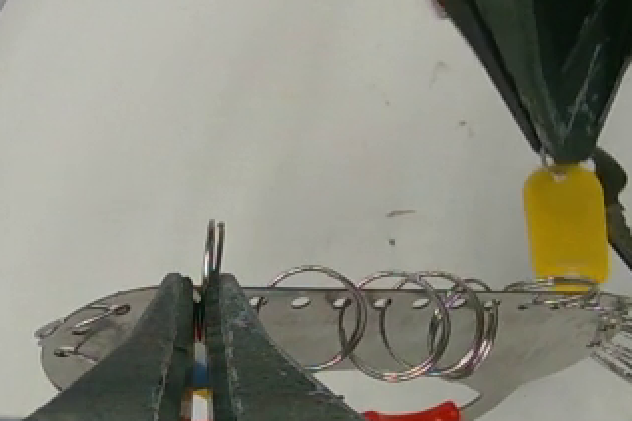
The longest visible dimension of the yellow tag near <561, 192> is 3.3 cm.
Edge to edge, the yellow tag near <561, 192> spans 2.1 cm.
